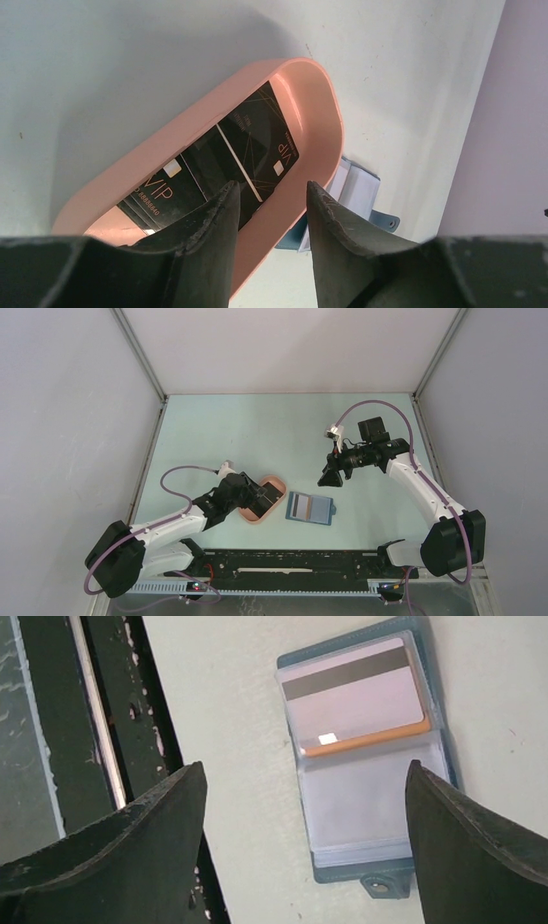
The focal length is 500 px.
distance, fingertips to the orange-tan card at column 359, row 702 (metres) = 0.176
